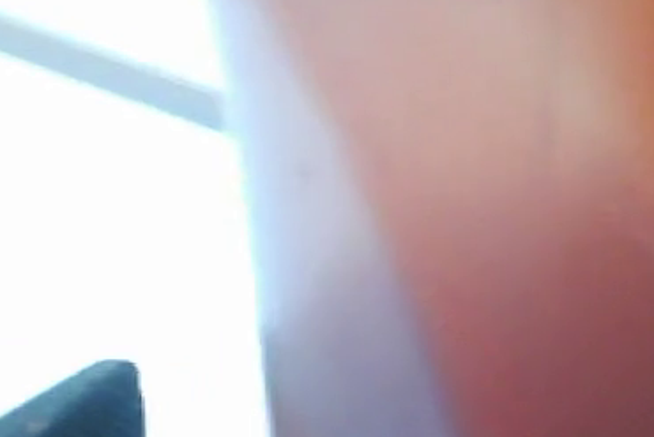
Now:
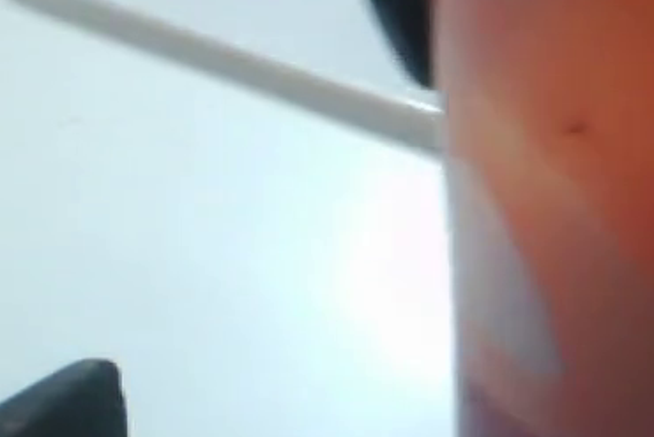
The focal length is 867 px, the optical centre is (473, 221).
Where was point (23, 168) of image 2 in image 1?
out of view
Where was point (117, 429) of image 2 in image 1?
on the gripper
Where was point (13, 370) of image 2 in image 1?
out of view
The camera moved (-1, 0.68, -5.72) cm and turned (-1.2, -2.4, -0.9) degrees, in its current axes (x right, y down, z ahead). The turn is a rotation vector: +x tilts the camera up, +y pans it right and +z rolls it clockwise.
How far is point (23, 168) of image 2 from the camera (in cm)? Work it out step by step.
In image 1: out of view, so can't triangulate
Estimated depth ≈ 27.9 cm
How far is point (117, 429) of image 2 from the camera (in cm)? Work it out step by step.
In image 1: it moves with the camera, so can't triangulate
Estimated depth ≈ 10.2 cm
